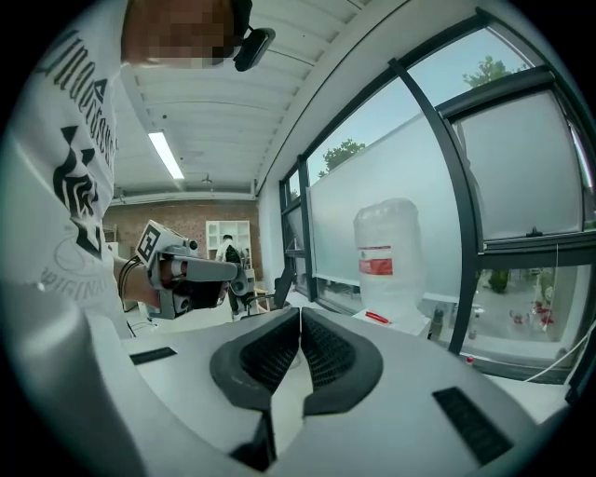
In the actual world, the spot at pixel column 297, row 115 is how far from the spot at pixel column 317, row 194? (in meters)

1.01

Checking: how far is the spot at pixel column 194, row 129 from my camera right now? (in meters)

1.36

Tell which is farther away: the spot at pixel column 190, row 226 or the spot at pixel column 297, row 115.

spot at pixel column 190, row 226

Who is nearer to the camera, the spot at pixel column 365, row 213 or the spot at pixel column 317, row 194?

spot at pixel column 365, row 213

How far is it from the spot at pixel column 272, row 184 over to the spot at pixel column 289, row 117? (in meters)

1.53

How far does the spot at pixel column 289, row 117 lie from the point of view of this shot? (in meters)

1.46

